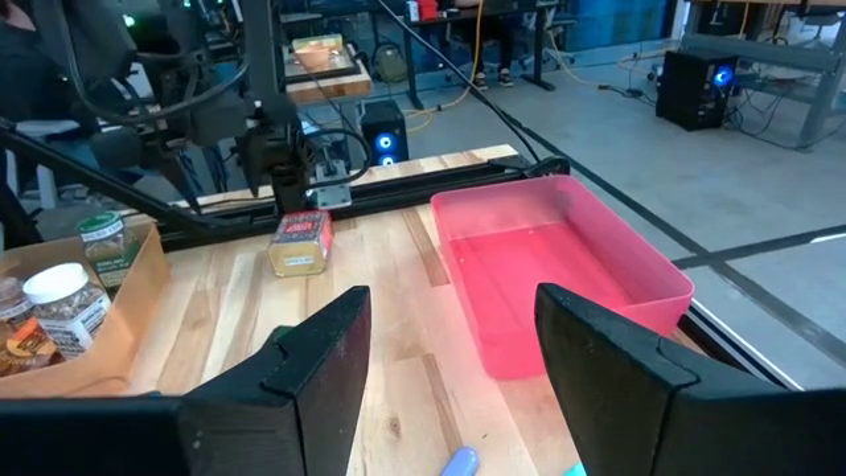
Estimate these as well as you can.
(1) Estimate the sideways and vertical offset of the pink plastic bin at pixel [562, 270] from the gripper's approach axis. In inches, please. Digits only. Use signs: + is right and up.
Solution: +6.2, -6.4
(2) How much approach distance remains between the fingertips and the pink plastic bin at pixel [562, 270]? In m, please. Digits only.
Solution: 0.380
